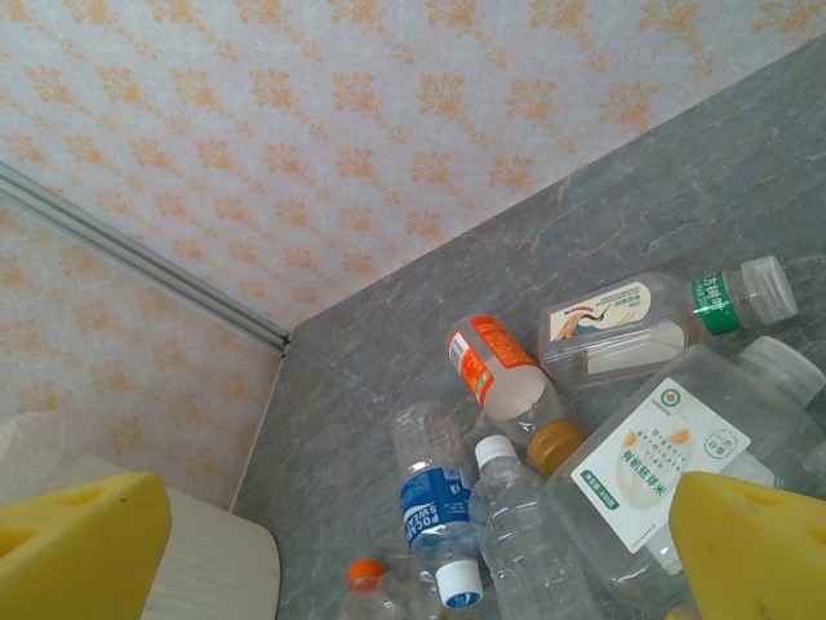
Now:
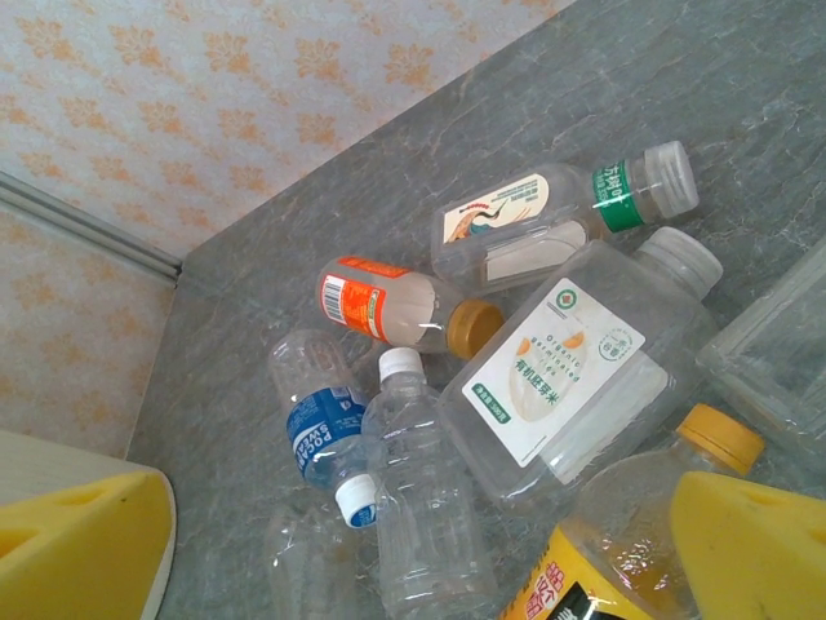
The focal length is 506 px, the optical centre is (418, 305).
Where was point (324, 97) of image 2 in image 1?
[433, 197]
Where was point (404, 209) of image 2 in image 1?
[505, 300]
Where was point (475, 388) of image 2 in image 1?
[584, 474]
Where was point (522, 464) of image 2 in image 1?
[632, 550]
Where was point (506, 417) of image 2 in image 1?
[615, 504]
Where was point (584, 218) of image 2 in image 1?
[682, 321]
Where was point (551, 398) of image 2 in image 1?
[659, 489]
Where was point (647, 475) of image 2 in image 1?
hidden
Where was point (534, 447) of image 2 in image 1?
[644, 534]
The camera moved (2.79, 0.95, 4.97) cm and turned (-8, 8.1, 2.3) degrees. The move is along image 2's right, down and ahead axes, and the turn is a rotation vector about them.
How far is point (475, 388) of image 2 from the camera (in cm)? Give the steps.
Same point in image 1: (584, 474)
Lens distortion: small
Corrected for the turn = (584, 474) rotated by (8, -8.1, -2.3) degrees = (508, 389)
Shift in x = 508 − 475 = 33 px
Pixels from centre = 508 − 418 = 90 px
Depth = (focal length × move right − pixels from centre × move ahead) / shift = (506 × 2.79 − 90 × 4.97) / 33 = (1411.74 − 447.3) / 33 = 964.44 / 33 = 29.2 cm
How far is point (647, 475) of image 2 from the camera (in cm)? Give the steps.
Same point in image 1: hidden, so can't triangulate
Depth ≈ 21.6 cm
